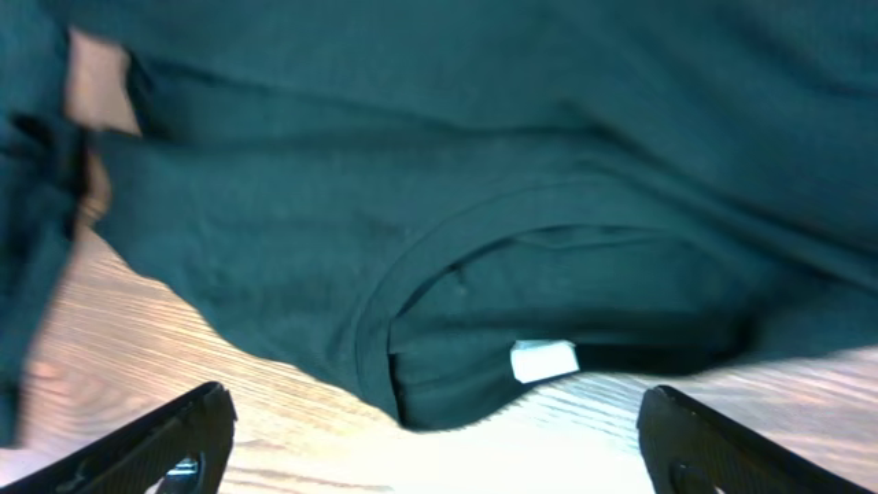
Prompt: How wide is the white tag @ x=543, y=357 from the gripper's point of view (inches)?
Response: 0.7 inches.

Prompt: What distance is the white tag @ x=543, y=357 from the camera at (inches)?
Response: 8.5 inches.

Prompt: What's the span of the white tag @ x=543, y=357 along its longest direction (inches)?
Response: 1.2 inches.

